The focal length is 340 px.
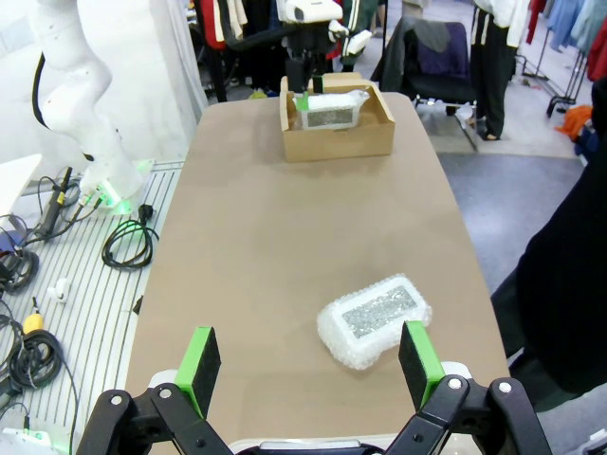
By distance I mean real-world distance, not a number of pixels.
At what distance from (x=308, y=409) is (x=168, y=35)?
77.38 inches

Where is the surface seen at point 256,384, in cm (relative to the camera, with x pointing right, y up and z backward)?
(-6.8, -21.4, -46.1)

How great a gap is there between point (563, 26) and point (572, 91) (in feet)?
4.089

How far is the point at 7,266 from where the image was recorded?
75.0 centimetres

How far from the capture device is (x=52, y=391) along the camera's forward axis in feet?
1.842

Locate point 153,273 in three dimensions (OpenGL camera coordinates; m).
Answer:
(-0.277, -0.071, -0.593)

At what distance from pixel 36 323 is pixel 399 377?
2.660 ft

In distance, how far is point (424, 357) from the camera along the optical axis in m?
0.107

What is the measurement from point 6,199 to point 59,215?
0.245 meters

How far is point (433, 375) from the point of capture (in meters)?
0.099

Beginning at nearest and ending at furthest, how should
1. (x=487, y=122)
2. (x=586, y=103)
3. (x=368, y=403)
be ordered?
(x=368, y=403) < (x=487, y=122) < (x=586, y=103)

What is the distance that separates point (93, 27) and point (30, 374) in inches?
66.77

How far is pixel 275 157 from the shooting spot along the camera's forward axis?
2.549 feet

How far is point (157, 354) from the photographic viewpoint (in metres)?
0.494

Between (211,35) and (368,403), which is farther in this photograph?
(211,35)

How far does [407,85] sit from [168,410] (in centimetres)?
237.0

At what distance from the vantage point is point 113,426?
7.5 centimetres

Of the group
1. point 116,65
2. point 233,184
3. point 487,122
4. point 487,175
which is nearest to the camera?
point 233,184

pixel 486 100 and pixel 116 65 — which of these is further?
pixel 486 100

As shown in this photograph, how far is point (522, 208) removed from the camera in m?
1.809

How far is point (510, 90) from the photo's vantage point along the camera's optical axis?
9.008 feet

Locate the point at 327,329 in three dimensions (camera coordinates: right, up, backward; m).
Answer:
(0.032, -0.127, -0.453)

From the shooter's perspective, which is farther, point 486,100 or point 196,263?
point 486,100
